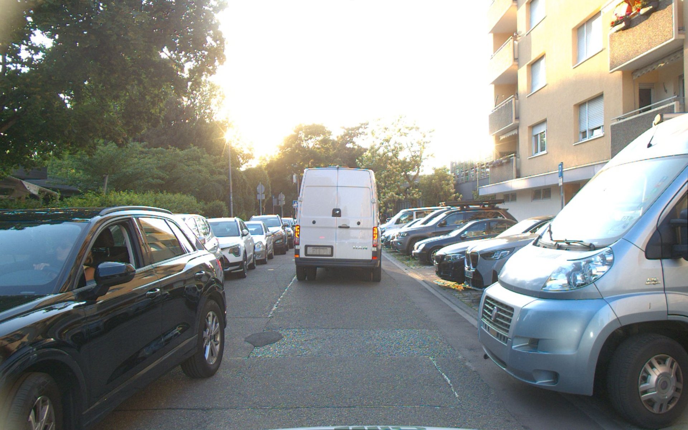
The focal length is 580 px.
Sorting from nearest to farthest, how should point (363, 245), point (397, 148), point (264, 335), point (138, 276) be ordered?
point (138, 276), point (264, 335), point (363, 245), point (397, 148)

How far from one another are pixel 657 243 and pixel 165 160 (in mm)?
34226

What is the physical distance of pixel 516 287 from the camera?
524cm

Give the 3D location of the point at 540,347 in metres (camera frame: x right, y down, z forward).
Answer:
(1.52, 1.04, 4.62)

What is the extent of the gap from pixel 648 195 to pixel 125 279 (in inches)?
155

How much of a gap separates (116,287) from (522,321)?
3071mm

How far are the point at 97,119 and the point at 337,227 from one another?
28.1ft

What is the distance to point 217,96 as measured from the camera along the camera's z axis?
6818 centimetres

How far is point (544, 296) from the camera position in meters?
4.70

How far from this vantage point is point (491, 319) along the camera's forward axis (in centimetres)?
540

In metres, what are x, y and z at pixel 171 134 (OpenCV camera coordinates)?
(-16.01, -6.61, 52.01)

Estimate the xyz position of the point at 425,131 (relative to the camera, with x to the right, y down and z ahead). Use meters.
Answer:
(8.84, -8.84, 67.09)

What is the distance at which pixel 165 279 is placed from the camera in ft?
14.9

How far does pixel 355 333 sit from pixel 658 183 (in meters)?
4.26

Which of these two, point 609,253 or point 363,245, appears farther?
point 363,245

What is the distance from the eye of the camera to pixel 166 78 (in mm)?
15429

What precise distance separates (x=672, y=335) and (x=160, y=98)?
14682mm

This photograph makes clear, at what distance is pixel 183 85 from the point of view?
15.5 metres

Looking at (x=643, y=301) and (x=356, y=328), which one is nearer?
(x=643, y=301)

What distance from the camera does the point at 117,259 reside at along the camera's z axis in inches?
179

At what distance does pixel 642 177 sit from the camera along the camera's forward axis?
15.9ft

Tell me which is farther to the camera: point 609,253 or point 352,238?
point 352,238

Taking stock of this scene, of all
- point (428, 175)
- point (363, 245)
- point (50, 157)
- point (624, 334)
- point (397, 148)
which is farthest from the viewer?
point (428, 175)
